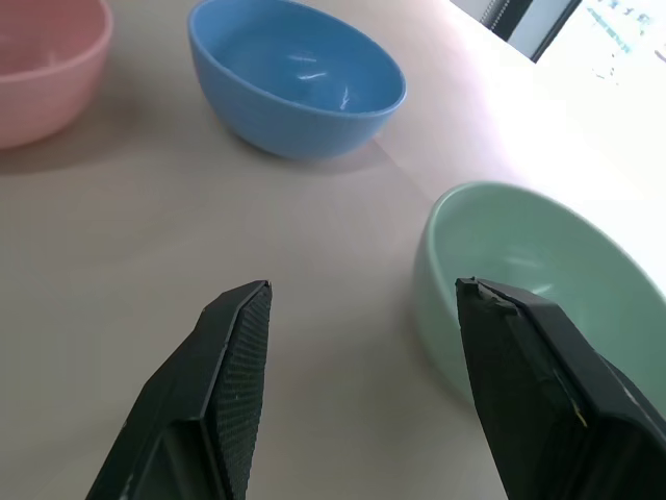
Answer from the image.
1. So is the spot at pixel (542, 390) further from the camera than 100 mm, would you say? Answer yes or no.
no
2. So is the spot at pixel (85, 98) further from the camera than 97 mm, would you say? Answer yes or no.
yes
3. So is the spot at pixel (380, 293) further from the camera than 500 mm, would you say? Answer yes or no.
no
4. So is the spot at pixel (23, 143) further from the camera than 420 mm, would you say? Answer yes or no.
no
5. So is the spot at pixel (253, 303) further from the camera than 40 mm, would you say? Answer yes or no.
yes
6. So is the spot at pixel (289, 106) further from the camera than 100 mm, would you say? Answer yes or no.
yes
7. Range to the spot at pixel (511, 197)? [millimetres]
around 227 mm
